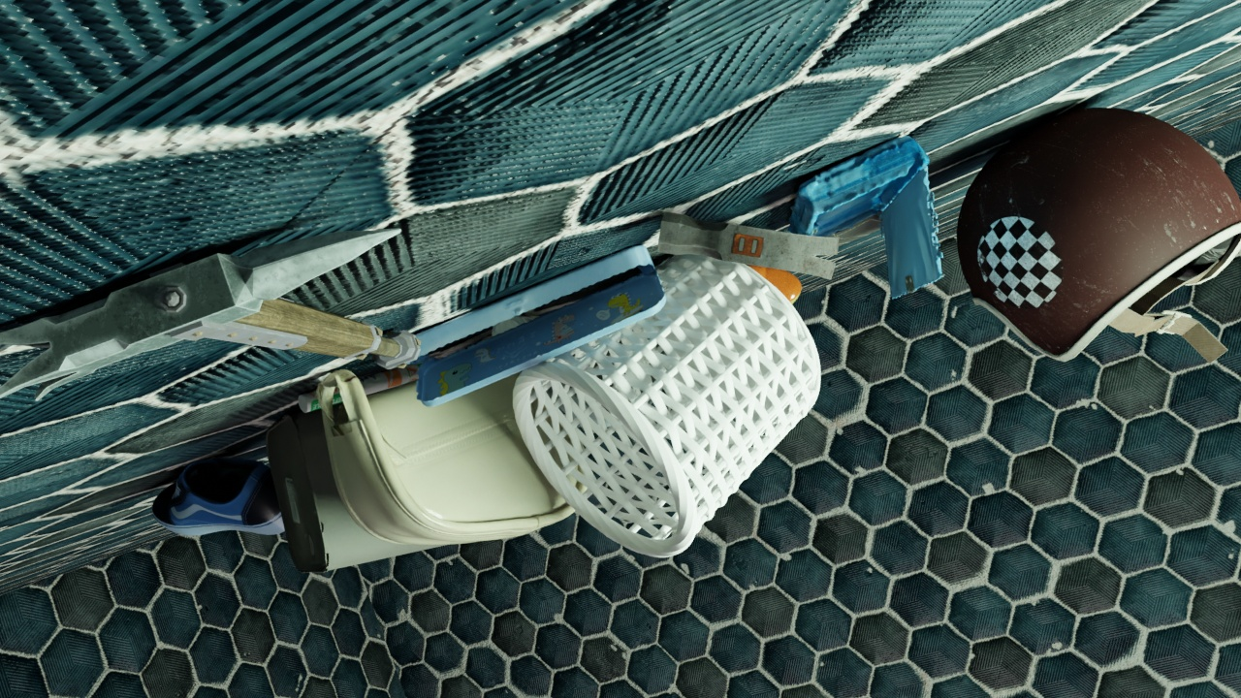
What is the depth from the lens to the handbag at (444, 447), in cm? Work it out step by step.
Edge pixels: (340, 495), (570, 507)
Real span across the view ≈ 20.3 cm
Span in the image = √((570 - 340)² + (507 - 495)²) = 230 px
Focal length ≈ 890 px
Depth = focal length × real span / span in the image = 890 × 20.3 / 230 = 78.6 cm
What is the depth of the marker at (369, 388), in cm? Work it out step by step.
Edge pixels: (297, 405), (419, 369)
Real span across the view ≈ 11.4 cm
Span in the image = √((419 - 297)² + (405 - 369)²) = 127 px
Depth = focal length × real span / span in the image = 890 × 11.4 / 127 = 79.9 cm
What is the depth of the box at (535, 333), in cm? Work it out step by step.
Edge pixels: (418, 376), (659, 278)
Real span across the view ≈ 20.0 cm
Span in the image = √((659 - 418)² + (376 - 278)²) = 260 px
Depth = focal length × real span / span in the image = 890 × 20.0 / 260 = 68.5 cm
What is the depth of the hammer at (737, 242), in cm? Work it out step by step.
Edge pixels: (659, 233), (833, 261)
Real span across the view ≈ 13.7 cm
Span in the image = √((833 - 659)² + (261 - 233)²) = 176 px
Depth = focal length × real span / span in the image = 890 × 13.7 / 176 = 69.3 cm
